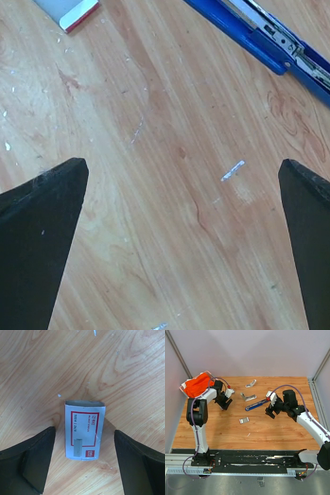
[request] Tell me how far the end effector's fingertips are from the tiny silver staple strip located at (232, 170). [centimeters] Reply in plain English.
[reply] approx 18.2 centimeters
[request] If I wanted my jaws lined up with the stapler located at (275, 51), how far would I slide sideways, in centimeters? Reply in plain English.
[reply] Approximately 7.4 centimeters right.
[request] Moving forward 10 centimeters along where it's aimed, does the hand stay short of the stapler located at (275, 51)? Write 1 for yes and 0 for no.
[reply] 1
